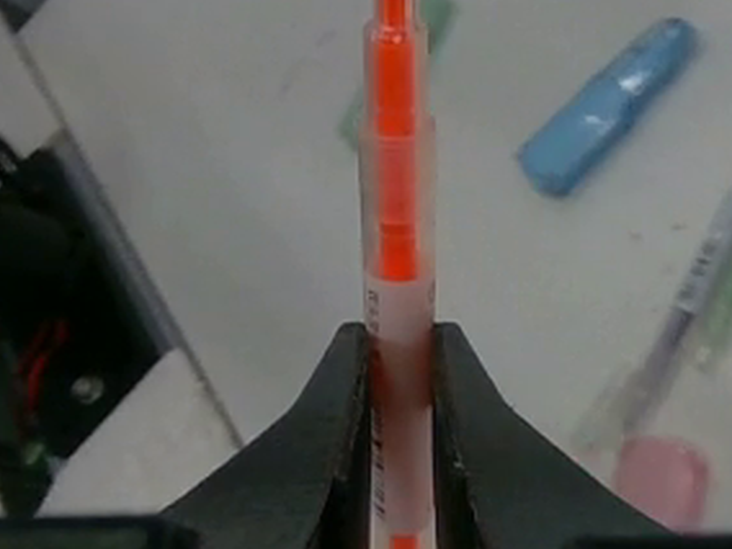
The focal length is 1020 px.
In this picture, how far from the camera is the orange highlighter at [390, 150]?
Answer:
12.9 cm
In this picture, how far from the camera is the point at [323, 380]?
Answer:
12.2 cm
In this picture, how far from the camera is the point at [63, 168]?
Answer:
58.0 cm
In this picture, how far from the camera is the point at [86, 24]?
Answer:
65.2 cm
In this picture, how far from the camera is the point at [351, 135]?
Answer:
46.8 cm
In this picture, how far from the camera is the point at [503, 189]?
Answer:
41.1 cm
